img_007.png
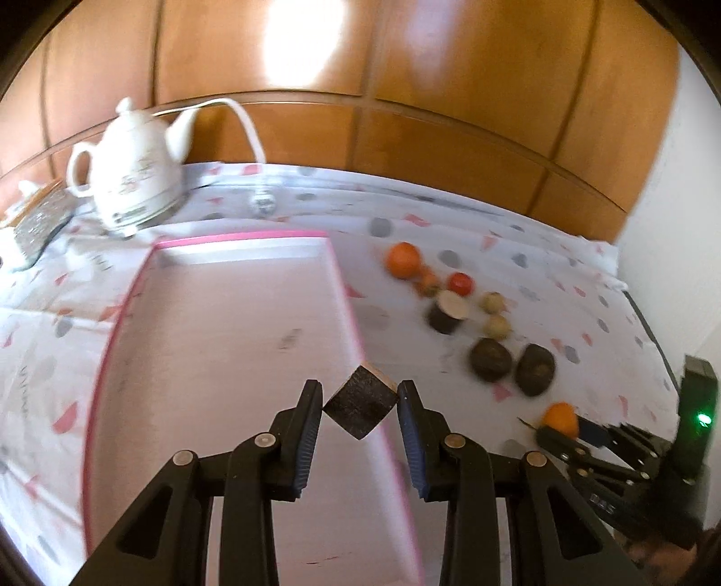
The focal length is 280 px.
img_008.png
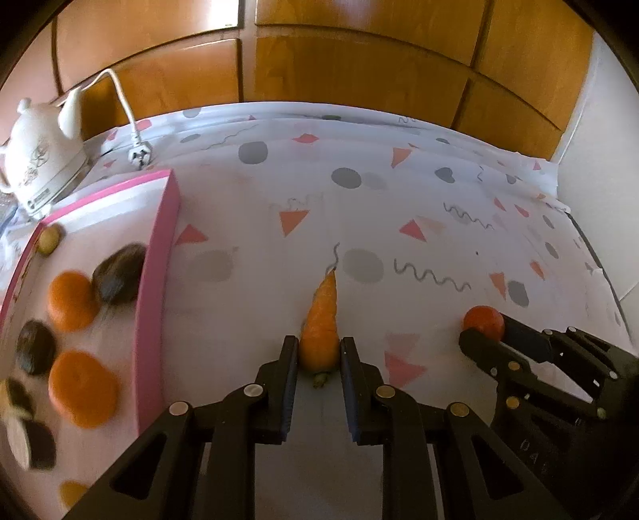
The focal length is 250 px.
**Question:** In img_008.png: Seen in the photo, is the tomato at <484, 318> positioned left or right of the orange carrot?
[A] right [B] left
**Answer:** A

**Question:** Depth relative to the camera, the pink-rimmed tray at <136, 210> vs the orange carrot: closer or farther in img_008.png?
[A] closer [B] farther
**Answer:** B

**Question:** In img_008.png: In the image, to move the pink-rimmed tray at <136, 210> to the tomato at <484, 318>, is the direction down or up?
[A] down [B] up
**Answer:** A

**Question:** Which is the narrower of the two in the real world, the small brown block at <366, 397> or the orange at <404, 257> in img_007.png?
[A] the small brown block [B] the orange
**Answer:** A

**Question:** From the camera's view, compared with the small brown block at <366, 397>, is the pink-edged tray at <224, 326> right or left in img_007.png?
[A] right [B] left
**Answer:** B

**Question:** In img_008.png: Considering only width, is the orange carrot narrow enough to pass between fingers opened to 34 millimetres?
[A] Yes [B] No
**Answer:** A

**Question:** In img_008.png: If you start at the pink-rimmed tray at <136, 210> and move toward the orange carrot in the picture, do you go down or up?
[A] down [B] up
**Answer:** A

